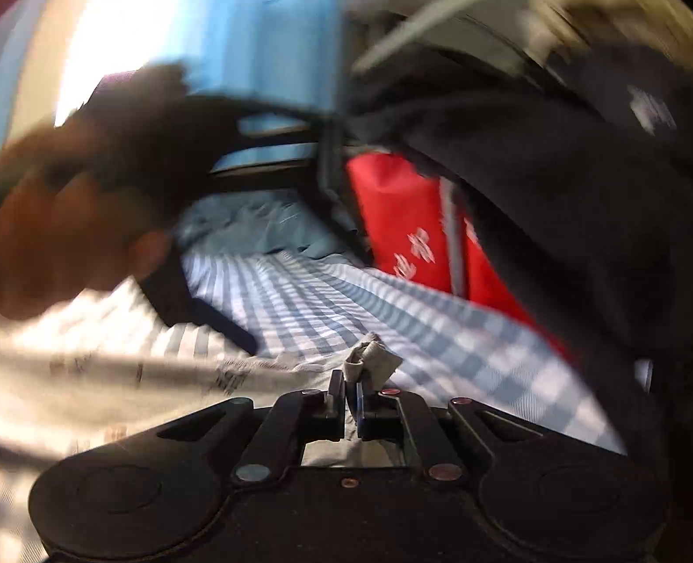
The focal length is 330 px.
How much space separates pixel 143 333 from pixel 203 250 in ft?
2.44

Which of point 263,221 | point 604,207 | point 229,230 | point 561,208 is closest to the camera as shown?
point 604,207

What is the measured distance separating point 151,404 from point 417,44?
4.468 ft

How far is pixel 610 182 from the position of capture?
16.9 centimetres

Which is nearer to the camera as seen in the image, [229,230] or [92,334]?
[92,334]

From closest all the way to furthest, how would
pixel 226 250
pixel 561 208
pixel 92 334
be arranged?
pixel 561 208 → pixel 92 334 → pixel 226 250

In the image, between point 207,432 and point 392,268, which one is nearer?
point 207,432

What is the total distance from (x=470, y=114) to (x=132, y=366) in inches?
14.73

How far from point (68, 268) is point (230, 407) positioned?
87mm

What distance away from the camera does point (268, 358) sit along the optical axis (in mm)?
300

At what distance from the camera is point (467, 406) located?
0.274 ft

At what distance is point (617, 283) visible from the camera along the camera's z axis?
0.17 m

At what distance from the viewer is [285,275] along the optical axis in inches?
26.77

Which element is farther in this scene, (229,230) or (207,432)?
(229,230)

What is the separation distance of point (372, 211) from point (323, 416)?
0.50 m

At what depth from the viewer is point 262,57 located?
49.51 inches

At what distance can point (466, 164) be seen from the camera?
10.42 inches

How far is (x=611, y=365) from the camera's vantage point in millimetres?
174

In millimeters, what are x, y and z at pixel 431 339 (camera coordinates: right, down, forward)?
(95, 64, 355)

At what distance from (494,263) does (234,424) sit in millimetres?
270

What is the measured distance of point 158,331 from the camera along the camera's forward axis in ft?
1.10

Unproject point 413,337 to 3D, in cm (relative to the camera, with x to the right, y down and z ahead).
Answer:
(7.9, 6.6, 37.9)

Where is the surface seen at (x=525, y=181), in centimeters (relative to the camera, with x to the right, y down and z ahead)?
(14.0, -8.1, 22.3)
